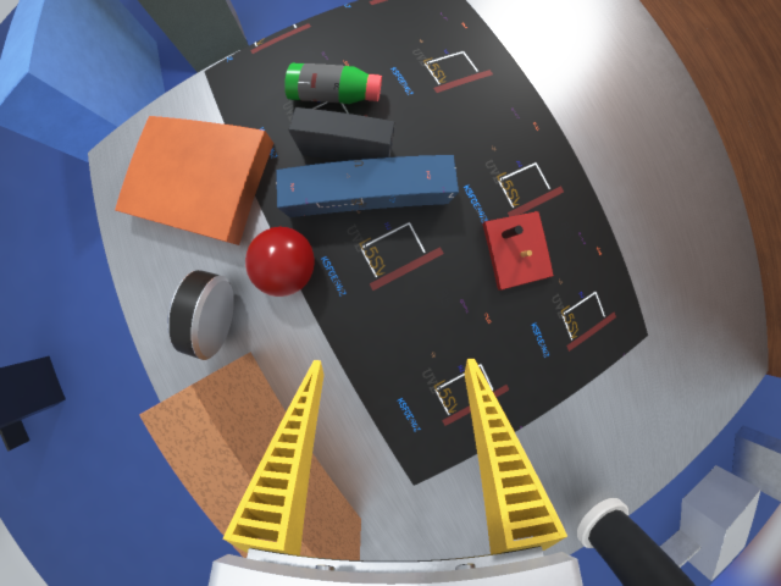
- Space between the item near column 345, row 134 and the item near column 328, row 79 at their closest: 0.04 meters
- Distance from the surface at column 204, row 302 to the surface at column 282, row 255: 0.08 meters
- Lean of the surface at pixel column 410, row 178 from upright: 90 deg
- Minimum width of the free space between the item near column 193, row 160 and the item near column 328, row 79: 0.05 meters
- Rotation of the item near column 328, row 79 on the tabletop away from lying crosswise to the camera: 9 deg
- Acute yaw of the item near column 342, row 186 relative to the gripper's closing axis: 5 deg
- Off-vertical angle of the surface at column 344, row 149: 0 deg
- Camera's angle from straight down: 3 deg
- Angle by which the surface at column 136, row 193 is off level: 0 deg
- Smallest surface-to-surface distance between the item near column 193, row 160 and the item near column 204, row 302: 0.03 meters
